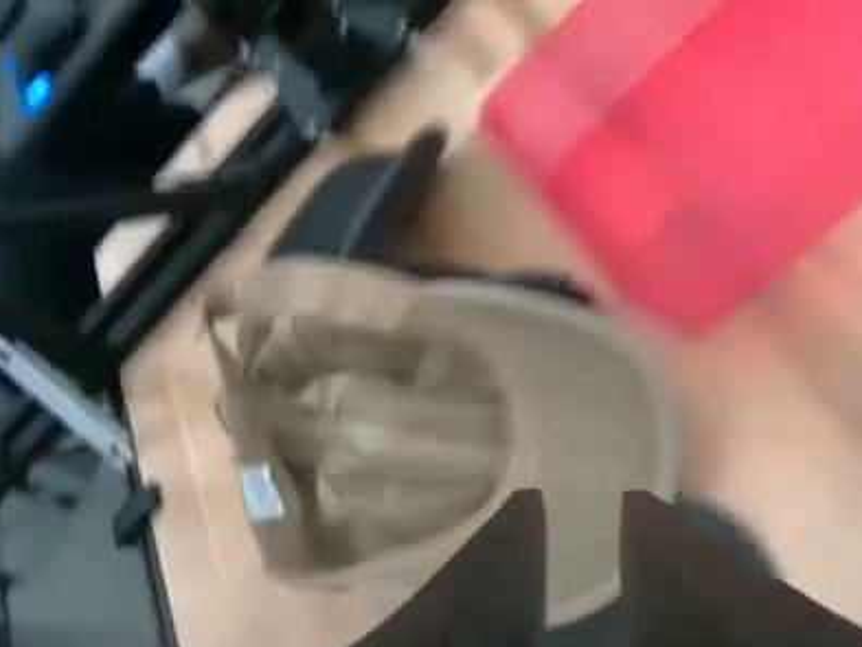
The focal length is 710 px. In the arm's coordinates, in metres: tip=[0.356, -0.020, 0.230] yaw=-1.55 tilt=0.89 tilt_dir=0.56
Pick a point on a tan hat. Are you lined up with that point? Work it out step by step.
Tan hat: at (415, 417)
Going straight down, the gripper lands at: (853, 620)
Offset right in the image ~ -0.188 m
Offset up in the image ~ 0.107 m
Image right, in the arm's axes = (cos(yaw), sin(yaw)) = (cos(-1.55), sin(-1.55)) = (0.021, -1.000)
Image up, in the arm's axes = (-sin(yaw), cos(yaw)) = (1.000, 0.021)
Move = offset right * image right + offset up * image up = -0.188 * (0.021, -1.000) + 0.107 * (1.000, 0.021) = (0.103, 0.190) m
Target = tip + move = (0.356, -0.020) + (0.103, 0.190) = (0.459, 0.170) m
Length of the move = sqrt(0.103**2 + 0.190**2) = 0.216 m
Lined up (within 0.02 m)? 0.216 >= 0.02, so no
